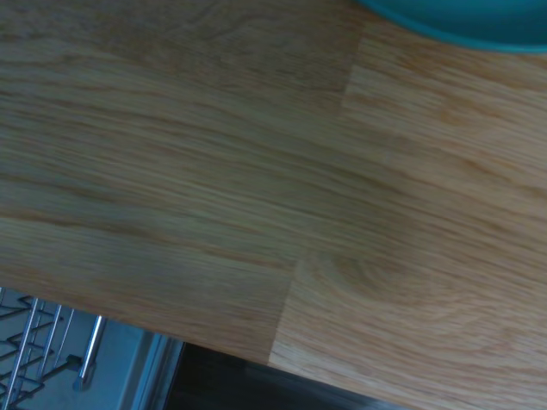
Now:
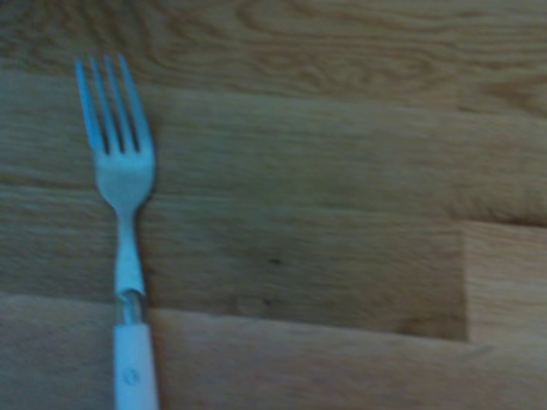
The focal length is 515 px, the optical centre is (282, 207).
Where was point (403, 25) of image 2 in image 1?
out of view
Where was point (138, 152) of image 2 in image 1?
out of view
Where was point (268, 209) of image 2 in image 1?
out of view
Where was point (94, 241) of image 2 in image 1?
out of view
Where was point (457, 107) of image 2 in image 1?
out of view
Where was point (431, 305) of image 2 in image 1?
out of view
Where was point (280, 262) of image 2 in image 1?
out of view
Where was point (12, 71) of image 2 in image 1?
out of view
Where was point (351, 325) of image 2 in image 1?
out of view
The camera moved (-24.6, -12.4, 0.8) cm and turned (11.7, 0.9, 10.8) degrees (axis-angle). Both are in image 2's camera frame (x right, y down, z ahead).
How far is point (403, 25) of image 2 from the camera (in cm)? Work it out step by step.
Match in image 1: out of view, so can't triangulate
Depth by eye ≈ 26.2 cm
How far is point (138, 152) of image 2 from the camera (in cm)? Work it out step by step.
Match in image 1: out of view, so can't triangulate
Depth by eye ≈ 24.5 cm
